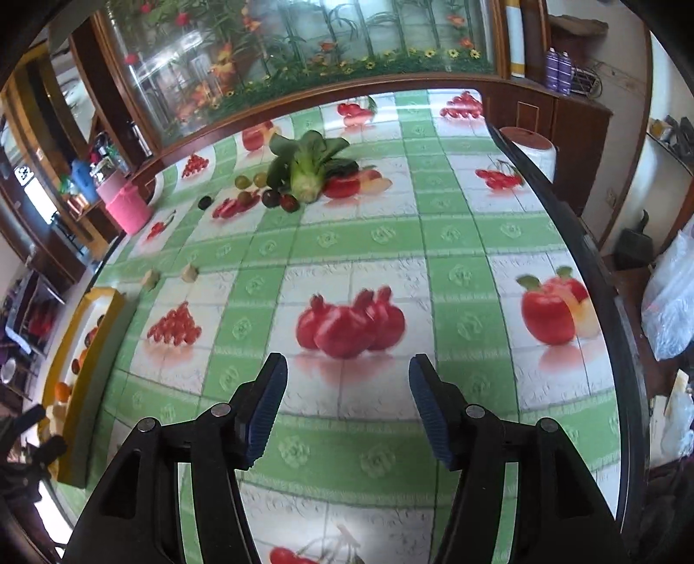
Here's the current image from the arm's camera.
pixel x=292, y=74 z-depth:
888 millimetres
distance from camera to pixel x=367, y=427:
160 millimetres
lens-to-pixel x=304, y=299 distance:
233 millimetres
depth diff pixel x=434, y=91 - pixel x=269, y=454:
181 millimetres
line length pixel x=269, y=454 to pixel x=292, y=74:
1312 millimetres
